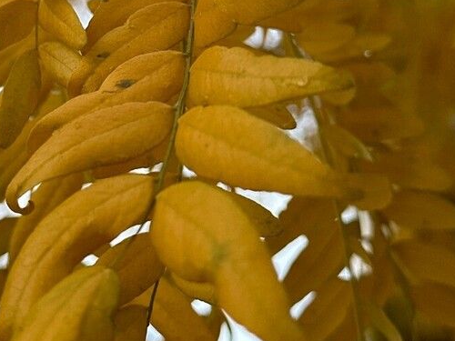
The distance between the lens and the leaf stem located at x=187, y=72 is two hundred forty-nine millimetres.
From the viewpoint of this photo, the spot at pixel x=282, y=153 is two hundred five millimetres away.
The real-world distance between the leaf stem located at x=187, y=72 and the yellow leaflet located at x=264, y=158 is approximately forty-eight millimetres.
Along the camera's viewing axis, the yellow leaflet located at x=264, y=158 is two hundred five millimetres out.
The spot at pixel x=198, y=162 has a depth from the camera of two hundred seventeen millimetres.
